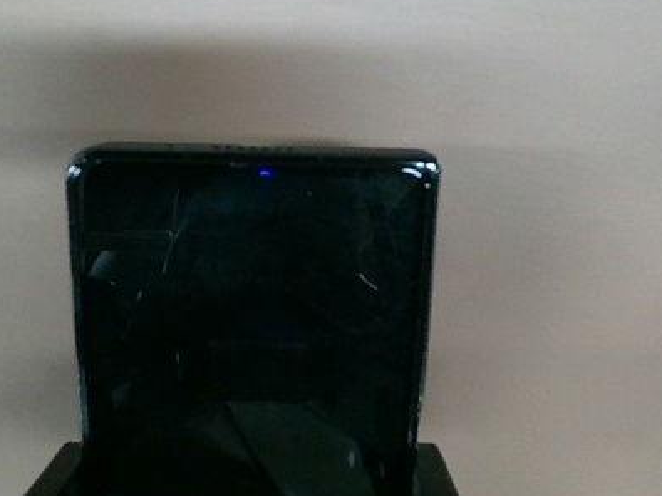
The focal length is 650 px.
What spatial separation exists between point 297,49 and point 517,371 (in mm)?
113

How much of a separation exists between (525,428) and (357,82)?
119mm

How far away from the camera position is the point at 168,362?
0.130 metres

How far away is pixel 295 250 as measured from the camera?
0.125 m

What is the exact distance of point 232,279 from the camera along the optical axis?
0.414 ft

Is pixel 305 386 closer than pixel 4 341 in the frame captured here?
Yes

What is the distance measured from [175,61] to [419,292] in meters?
0.080

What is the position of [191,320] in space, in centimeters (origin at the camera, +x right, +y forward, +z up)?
(-2.8, 12.8, -1.4)

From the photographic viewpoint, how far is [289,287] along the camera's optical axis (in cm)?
12.7

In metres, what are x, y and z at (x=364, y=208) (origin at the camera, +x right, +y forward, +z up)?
(0.006, 0.123, 0.007)

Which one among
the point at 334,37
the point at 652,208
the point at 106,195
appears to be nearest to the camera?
the point at 106,195

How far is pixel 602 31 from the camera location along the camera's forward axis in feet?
0.534

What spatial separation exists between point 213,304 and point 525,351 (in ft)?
0.348

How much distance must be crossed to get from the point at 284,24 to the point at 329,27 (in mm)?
11

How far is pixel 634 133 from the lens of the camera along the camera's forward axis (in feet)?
0.570

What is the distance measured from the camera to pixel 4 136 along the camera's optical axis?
0.155 m

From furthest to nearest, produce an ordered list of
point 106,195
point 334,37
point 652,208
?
point 652,208 → point 334,37 → point 106,195

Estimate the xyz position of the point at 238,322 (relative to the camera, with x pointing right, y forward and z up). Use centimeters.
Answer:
(-1.8, 12.9, -1.5)

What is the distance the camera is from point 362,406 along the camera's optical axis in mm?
135

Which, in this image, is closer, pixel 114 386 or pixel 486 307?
pixel 114 386

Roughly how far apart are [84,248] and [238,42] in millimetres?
64

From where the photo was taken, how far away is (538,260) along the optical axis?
0.605 ft

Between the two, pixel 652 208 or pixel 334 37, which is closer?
pixel 334 37
